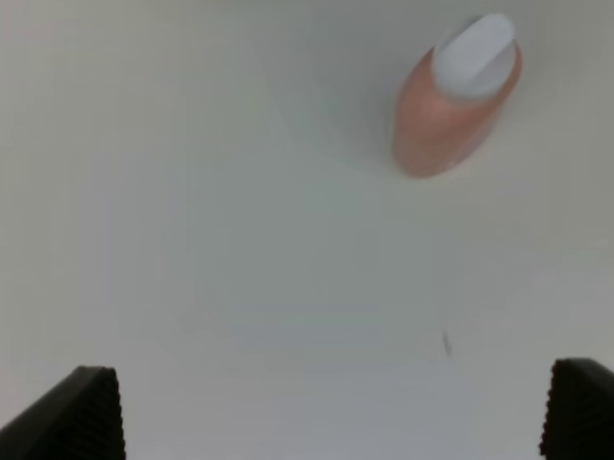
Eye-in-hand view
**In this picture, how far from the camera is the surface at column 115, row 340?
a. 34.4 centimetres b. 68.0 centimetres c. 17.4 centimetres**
a

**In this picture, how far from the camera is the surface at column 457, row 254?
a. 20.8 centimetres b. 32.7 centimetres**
b

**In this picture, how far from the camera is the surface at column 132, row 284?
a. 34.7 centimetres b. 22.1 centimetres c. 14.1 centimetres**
a

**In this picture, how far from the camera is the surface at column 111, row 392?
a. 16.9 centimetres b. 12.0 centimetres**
b

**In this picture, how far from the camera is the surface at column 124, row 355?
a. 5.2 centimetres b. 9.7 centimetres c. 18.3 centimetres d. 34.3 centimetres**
d

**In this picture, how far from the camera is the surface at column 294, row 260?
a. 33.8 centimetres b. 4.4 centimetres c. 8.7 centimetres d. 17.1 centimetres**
a

